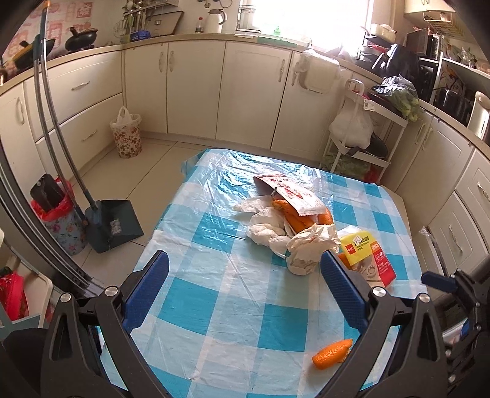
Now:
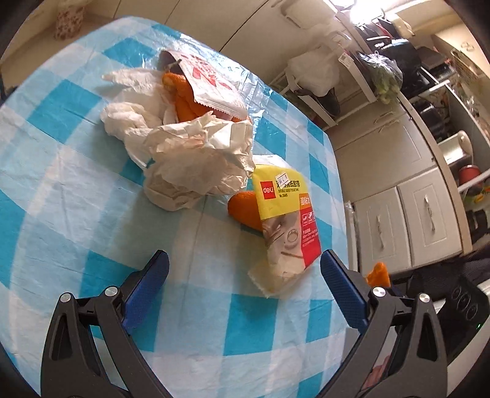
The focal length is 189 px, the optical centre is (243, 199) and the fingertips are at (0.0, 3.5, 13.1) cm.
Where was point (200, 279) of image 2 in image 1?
[326, 307]
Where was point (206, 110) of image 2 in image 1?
[310, 221]
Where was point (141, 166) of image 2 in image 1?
[282, 257]
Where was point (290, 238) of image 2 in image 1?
[370, 271]
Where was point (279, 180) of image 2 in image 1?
[355, 241]
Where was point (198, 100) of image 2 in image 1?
[301, 214]
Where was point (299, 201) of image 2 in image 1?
[371, 248]
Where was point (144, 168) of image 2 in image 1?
[284, 257]
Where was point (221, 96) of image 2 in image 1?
[309, 204]
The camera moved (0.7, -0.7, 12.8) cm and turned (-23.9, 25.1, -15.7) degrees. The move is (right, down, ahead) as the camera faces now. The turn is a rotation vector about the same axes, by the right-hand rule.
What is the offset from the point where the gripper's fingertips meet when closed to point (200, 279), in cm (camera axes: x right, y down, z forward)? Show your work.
In image 1: (326, 307)
Lens distortion: too large to triangulate
Depth by eye: about 12.6 cm
Right of the camera: about -3.1 cm
Down from the camera: about 5.8 cm
Offset = (right, down, depth) - fingertips = (-3.1, 5.8, 12.6) - (0.0, 3.5, 13.1) = (-3.1, 2.3, -0.5) cm
Is that point where the fingertips would close? no
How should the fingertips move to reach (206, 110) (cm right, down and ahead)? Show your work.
In image 1: (310, 221)
Lens distortion: too large to triangulate
Depth by eye: about 14.0 cm
Right of the camera: about -3.0 cm
Down from the camera: about -7.2 cm
Offset = (right, down, depth) - fingertips = (-3.0, -7.2, 14.0) - (0.0, 3.5, 13.1) = (-3.0, -10.7, 0.9) cm
Is that point where the fingertips would close? no
